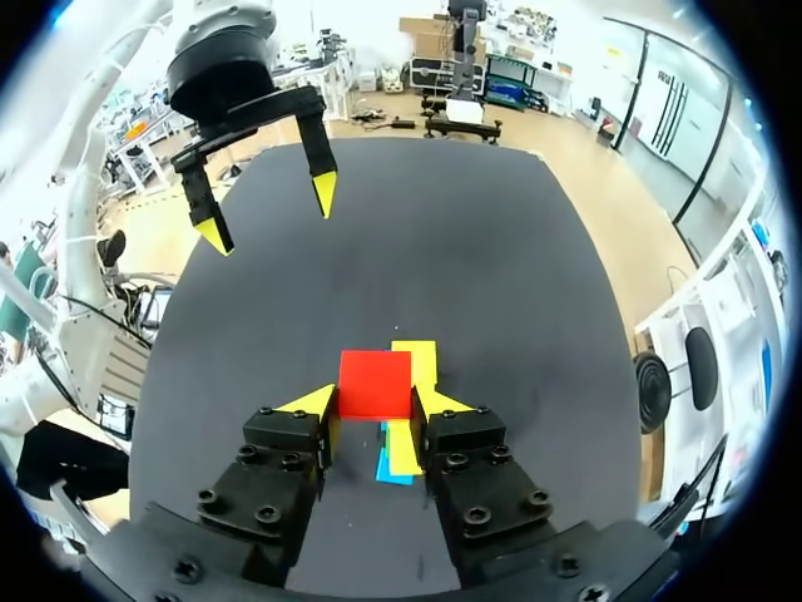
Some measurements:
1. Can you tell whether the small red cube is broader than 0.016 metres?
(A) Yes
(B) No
(A)
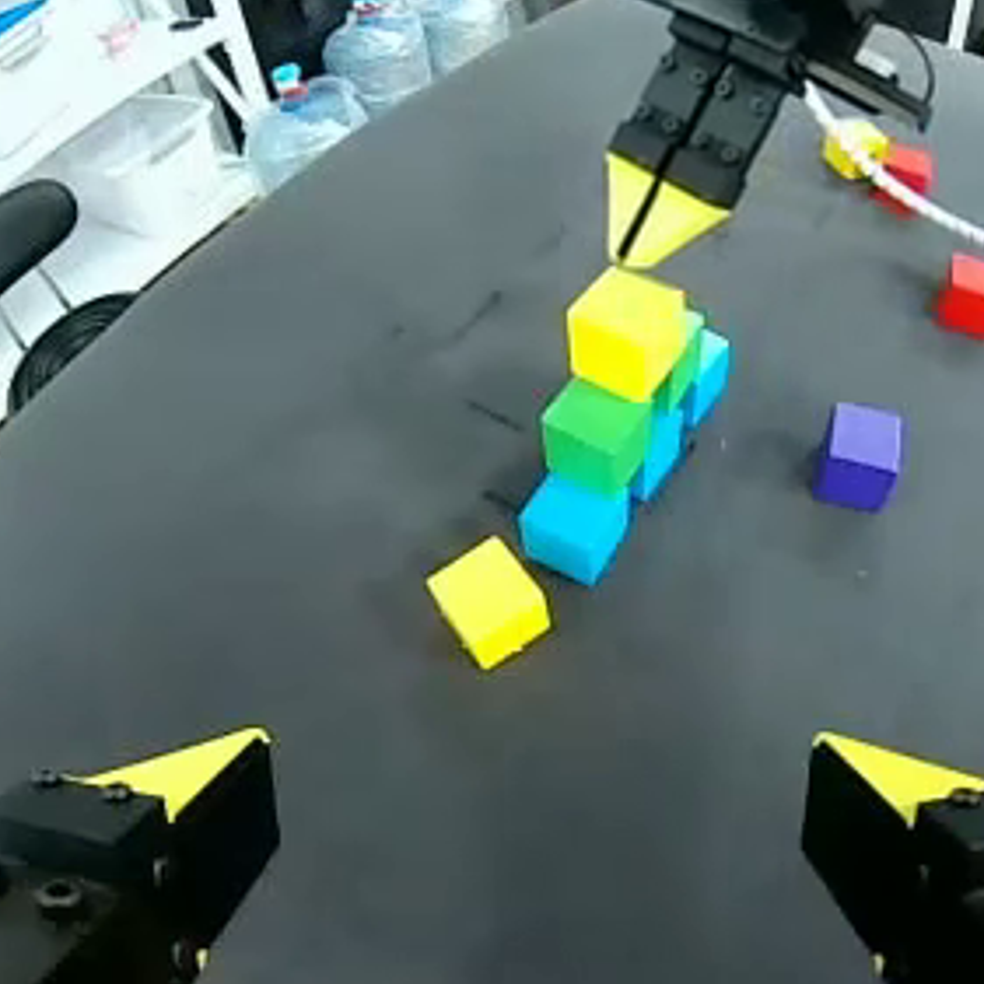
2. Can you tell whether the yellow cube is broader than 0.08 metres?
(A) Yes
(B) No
(B)
